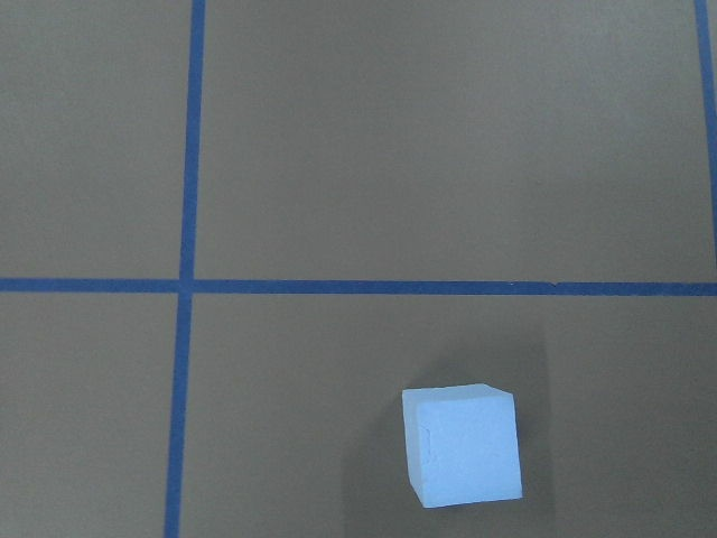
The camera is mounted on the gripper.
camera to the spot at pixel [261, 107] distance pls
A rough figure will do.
0.39 m.
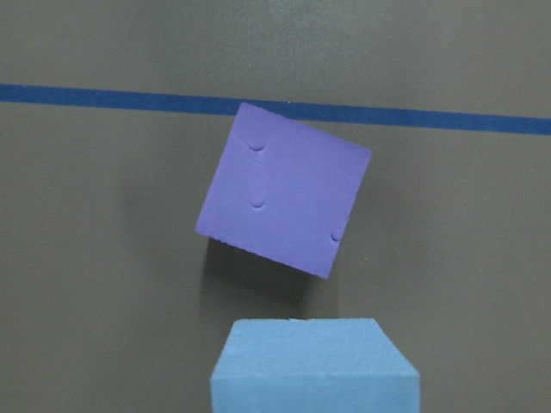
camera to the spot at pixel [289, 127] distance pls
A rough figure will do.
0.17 m.
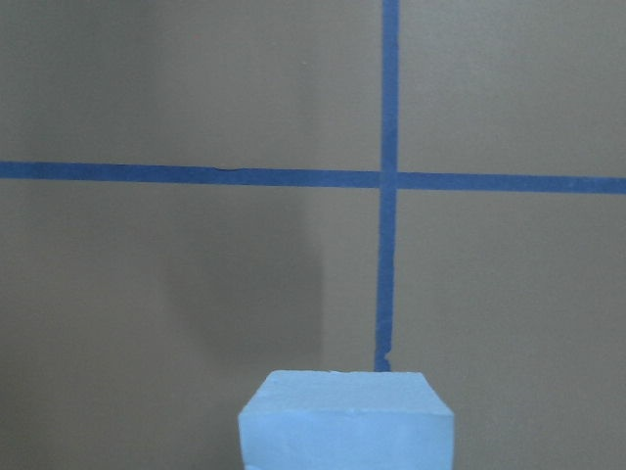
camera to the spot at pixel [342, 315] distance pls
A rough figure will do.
0.27 m.
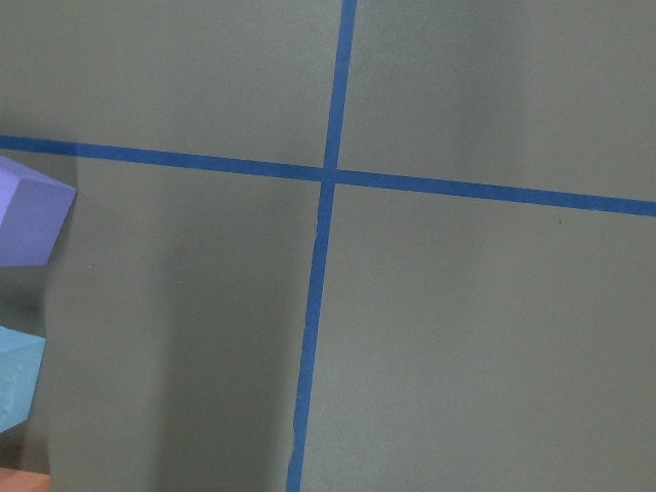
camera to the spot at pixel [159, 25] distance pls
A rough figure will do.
0.34 m.
